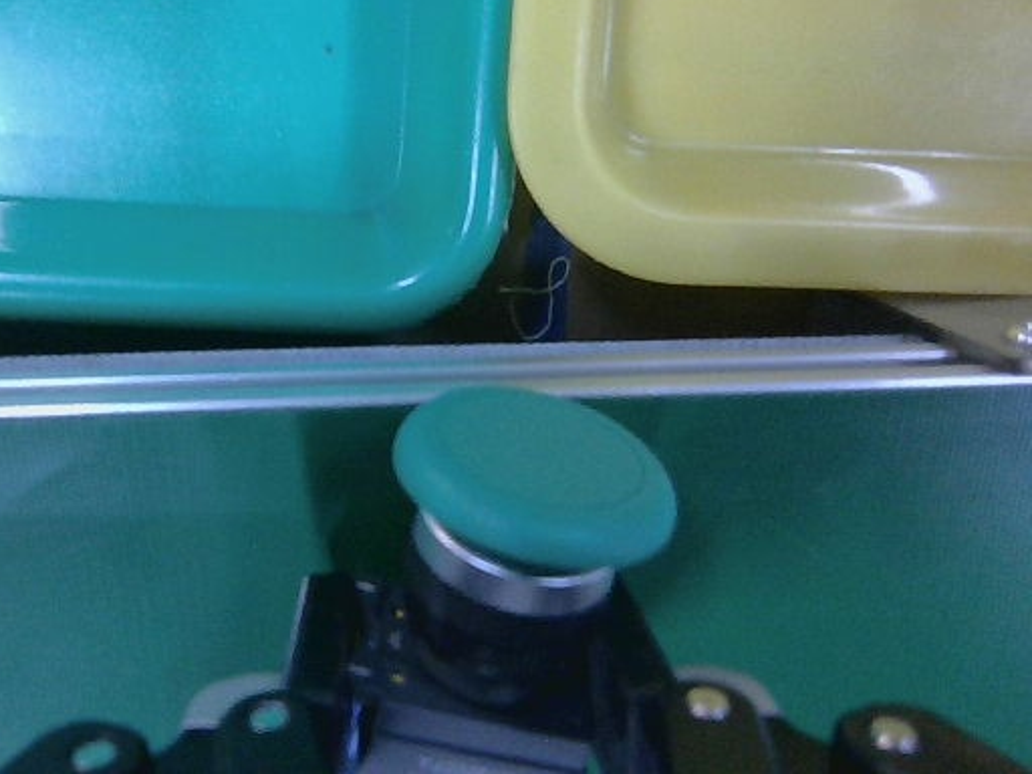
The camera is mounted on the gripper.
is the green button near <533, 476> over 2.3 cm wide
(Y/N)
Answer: Y
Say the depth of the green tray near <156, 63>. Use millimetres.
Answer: I'd say 200 mm.
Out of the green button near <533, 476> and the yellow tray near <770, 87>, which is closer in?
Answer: The green button is the nearer one.
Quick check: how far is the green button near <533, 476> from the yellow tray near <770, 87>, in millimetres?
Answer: 121 mm
